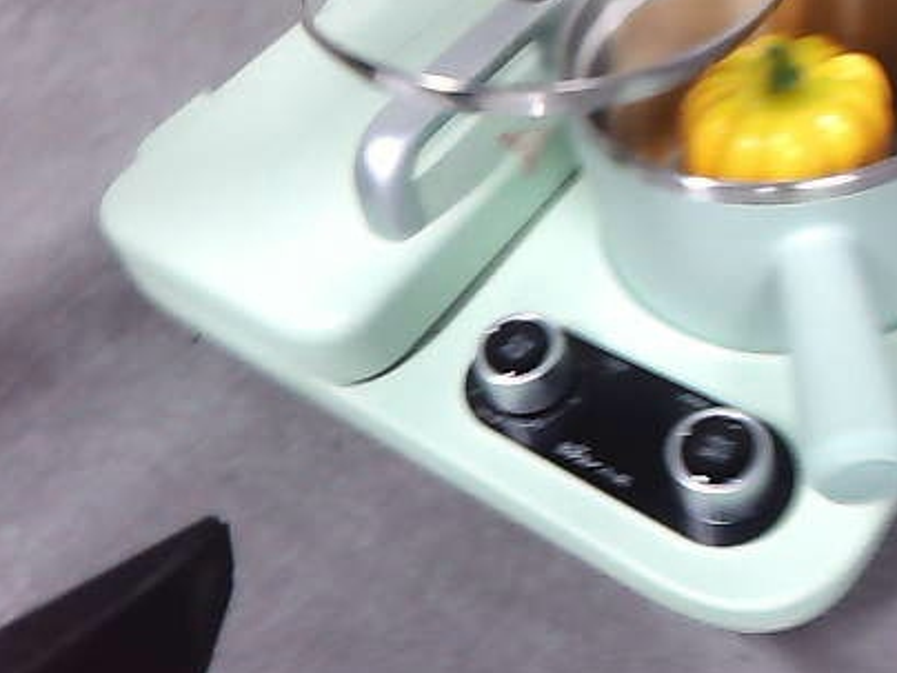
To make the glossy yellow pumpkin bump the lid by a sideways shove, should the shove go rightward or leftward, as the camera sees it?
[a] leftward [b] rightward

a

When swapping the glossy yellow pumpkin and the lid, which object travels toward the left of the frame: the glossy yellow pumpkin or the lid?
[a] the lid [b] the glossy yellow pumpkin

b

